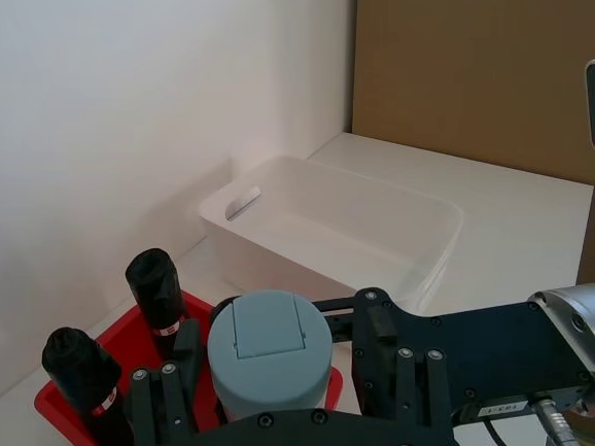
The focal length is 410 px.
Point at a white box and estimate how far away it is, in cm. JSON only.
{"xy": [314, 230], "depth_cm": 65.7}
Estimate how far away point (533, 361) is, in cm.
17.6
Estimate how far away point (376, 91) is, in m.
0.876
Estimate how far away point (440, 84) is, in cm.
79.5
